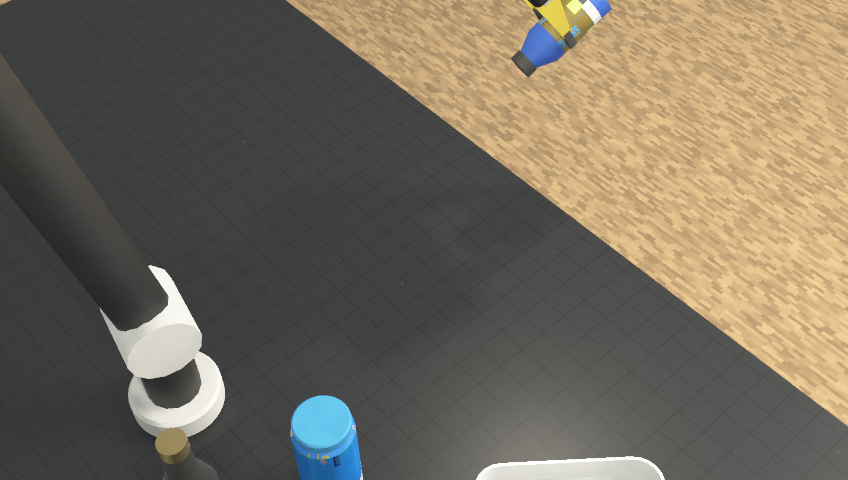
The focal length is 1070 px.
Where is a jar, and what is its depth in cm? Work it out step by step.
Position in the image: (325, 440)
Opposite edges: (292, 444), (356, 435)
Size in pixels = √((356 - 292)² + (444 - 435)²) = 65 px
Physical size ≈ 6.7 cm
Distance = focal length · physical size / size in pixels = 1070 · 6.7 / 65 = 110.3 cm
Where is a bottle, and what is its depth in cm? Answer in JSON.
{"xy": [551, 41], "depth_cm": 119.8}
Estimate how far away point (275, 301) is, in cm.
141.7
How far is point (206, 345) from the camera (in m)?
1.374
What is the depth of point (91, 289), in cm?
108.3
